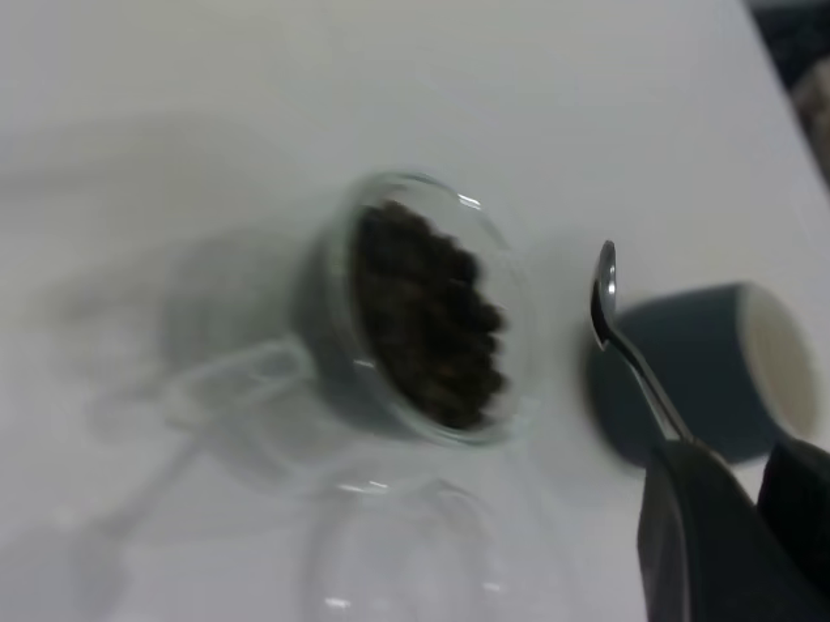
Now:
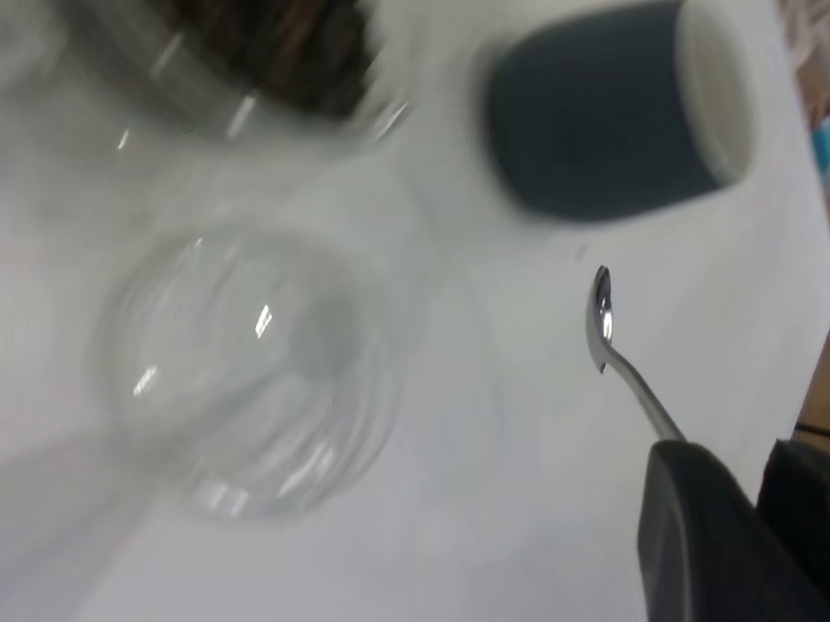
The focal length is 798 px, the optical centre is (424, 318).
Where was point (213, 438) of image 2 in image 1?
out of view
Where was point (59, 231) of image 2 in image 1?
[271, 485]
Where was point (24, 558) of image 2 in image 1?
out of view
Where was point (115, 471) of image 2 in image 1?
out of view
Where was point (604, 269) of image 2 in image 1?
hidden
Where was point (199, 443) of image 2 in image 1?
out of view
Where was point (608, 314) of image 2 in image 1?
hidden
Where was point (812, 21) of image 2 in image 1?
out of view
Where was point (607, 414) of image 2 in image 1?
out of view
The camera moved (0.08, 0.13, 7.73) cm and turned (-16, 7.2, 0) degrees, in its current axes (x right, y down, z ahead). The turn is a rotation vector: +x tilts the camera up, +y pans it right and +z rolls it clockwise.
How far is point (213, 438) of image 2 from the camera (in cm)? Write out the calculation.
Match in image 1: out of view, so can't triangulate
Depth ≈ 22.0 cm
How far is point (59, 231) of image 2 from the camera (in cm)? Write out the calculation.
Match in image 1: (271, 485)
Lens distortion: small
Corrected for the turn = (271, 485) rotated by (16, -7.2, 0) degrees = (167, 261)
Shift in x = 167 - 59 = 108 px
Pixels from centre = 167 - 424 = -257 px
Depth = (focal length * move right - pixels from centre * move ahead) / shift = (798 * 0.08 - (-257) * 7.73) / 108 = (63.84 - (-1986.61)) / 108 = 2050.45 / 108 = 19.0 cm
